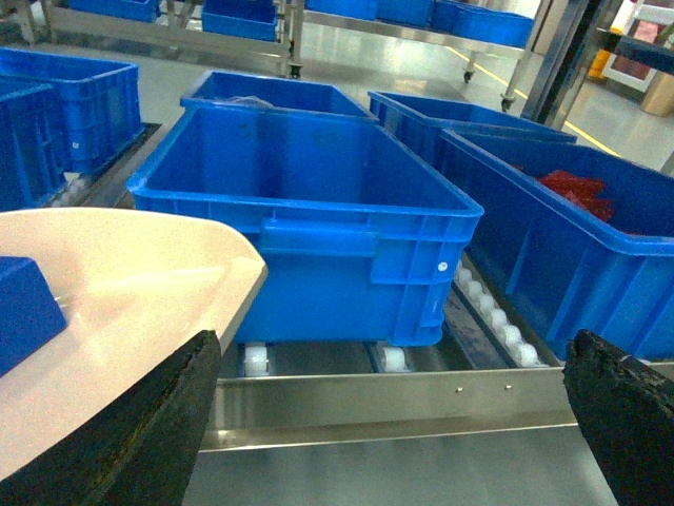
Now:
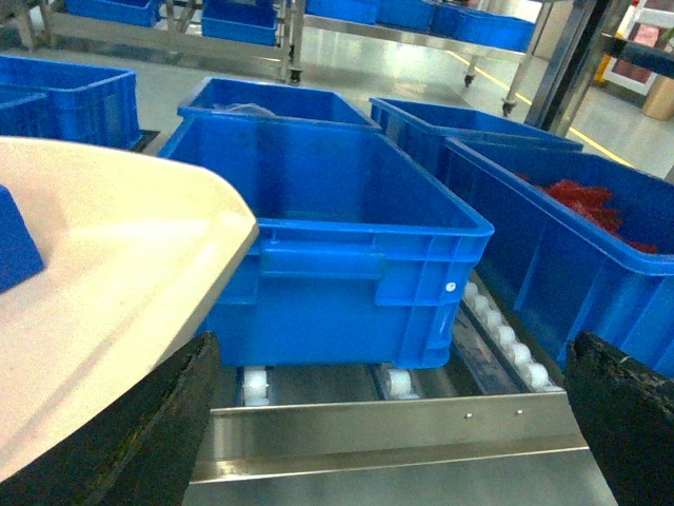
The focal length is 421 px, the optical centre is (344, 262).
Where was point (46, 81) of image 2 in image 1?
[51, 73]
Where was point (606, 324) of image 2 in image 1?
[591, 303]
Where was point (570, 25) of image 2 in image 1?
[565, 20]
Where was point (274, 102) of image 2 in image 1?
[274, 95]
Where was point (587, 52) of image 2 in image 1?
[581, 47]
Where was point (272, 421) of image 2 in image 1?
[271, 391]
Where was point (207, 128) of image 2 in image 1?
[209, 118]
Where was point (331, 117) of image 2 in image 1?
[330, 109]
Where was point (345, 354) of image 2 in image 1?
[342, 331]
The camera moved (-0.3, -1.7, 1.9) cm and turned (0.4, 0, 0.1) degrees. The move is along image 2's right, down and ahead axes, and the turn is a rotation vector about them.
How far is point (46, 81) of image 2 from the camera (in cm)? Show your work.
Match in image 1: (51, 73)
Lens distortion: small
Without the rotation = (51, 73) rotated by (-0.4, 0, -0.1) degrees = (52, 77)
Parallax in x = 52 − 46 = 6 px, too small to triangulate
Depth by eye ≈ 96.8 cm
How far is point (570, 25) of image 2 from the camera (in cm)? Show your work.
Match in image 1: (565, 20)
Lens distortion: small
Without the rotation = (565, 20) rotated by (-0.4, 0, -0.1) degrees = (564, 24)
Parallax in x = 564 − 570 = -6 px, too small to triangulate
Depth by eye ≈ 97.8 cm
